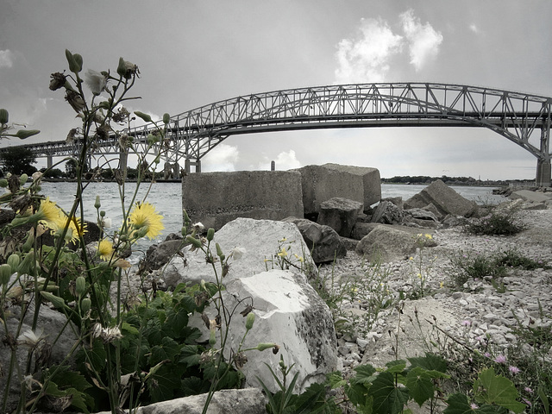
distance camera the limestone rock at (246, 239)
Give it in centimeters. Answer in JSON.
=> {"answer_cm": 216.0}
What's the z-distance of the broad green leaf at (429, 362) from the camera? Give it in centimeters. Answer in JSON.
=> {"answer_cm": 102.5}
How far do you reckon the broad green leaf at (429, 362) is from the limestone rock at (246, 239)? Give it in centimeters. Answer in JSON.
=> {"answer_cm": 125.7}
